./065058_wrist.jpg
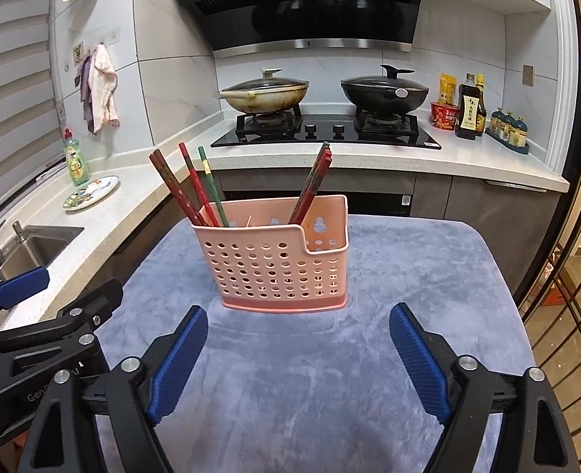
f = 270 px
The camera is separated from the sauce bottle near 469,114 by 78.2 cm.
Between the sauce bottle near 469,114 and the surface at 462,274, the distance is 77.5 cm.
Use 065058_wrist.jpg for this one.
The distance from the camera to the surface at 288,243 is 30.0 cm.
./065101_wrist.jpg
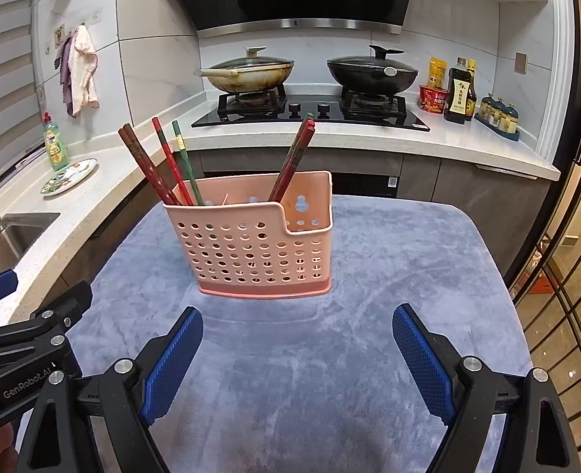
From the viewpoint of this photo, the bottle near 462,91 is 74.4 cm away.
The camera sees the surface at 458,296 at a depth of 31.7 cm.
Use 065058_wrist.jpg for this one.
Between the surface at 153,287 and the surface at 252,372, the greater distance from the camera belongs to the surface at 153,287.
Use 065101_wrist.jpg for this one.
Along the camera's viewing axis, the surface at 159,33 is 68.6 cm out.
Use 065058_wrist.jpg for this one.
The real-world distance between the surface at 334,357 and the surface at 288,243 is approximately 15.0 cm.
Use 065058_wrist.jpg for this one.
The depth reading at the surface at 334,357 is 30.3 cm.
